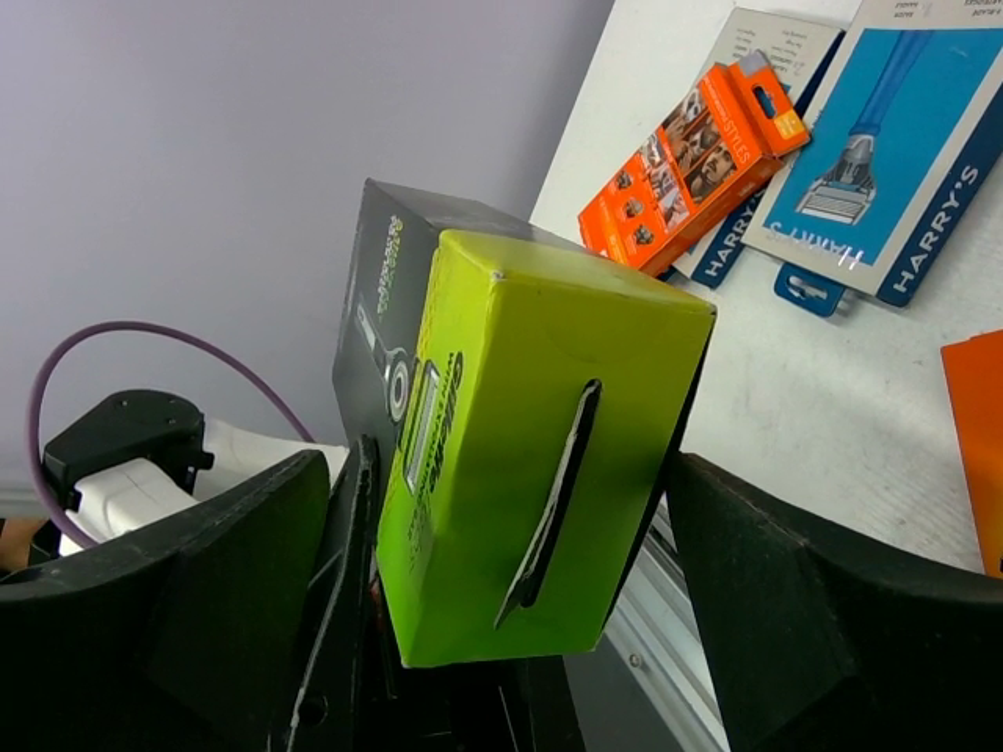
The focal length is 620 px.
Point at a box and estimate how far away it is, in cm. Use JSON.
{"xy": [903, 118], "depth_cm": 35.6}
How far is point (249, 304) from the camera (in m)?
0.72
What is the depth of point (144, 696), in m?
0.07
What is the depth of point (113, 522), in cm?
35.2
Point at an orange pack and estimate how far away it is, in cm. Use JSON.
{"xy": [718, 148], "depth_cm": 43.6}
